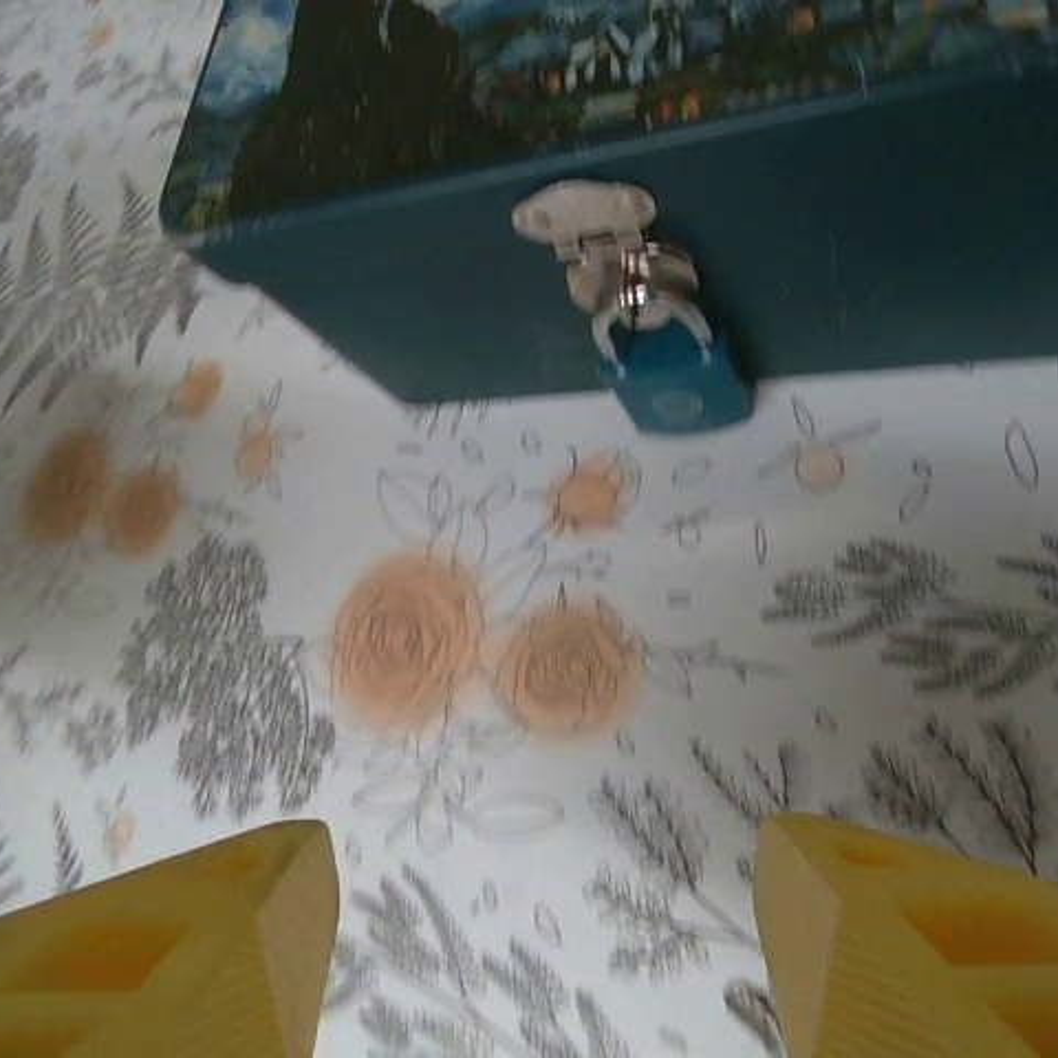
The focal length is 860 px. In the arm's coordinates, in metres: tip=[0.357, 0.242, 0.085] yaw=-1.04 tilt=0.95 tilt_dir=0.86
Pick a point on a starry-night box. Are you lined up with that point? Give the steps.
Starry-night box: at (926, 221)
Going straight down, the gripper lands at: (710, 875)
Gap right in the image ≈ 0.054 m
Gap up in the image ≈ 0.086 m
Image right, in the arm's axes = (cos(yaw), sin(yaw)) = (cos(-1.04), sin(-1.04)) = (0.506, -0.862)
Image up, in the arm's axes = (-sin(yaw), cos(yaw)) = (0.862, 0.506)
Move = gap right × image right + gap up × image up = 0.054 × (0.506, -0.862) + 0.086 × (0.862, 0.506) = (0.101, -0.003) m
Goal = tip + move = (0.357, 0.242) + (0.101, -0.003) = (0.458, 0.239) m
Distance to move = √(0.101² + (-0.003)²) = 0.101 m
Lined up (within 0.02 m)? 0.101 ≥ 0.02, so no
